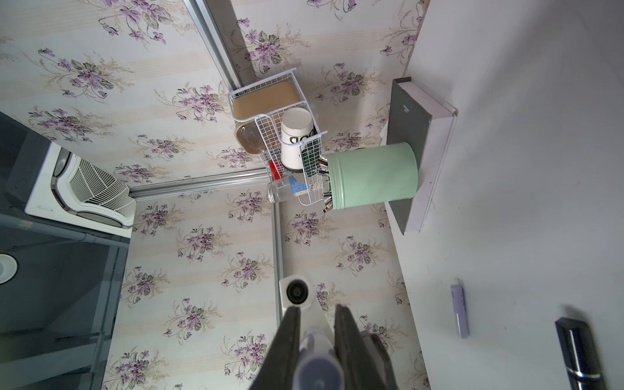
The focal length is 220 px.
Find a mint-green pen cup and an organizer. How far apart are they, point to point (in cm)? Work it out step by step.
Mint-green pen cup: pixel (373, 175), depth: about 39.3 cm
Organizer: pixel (269, 119), depth: about 45.3 cm
Difference in the image plane: about 22.8 cm
Depth difference = 45.3 - 39.3 = 6.0 cm
Distance = sqrt(difference in the image plane^2 + depth difference^2) = sqrt(22.8^2 + 6.0^2) = 23.6 cm
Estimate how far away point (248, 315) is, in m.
0.714
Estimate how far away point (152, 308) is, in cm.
74.1
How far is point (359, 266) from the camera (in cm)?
73.8
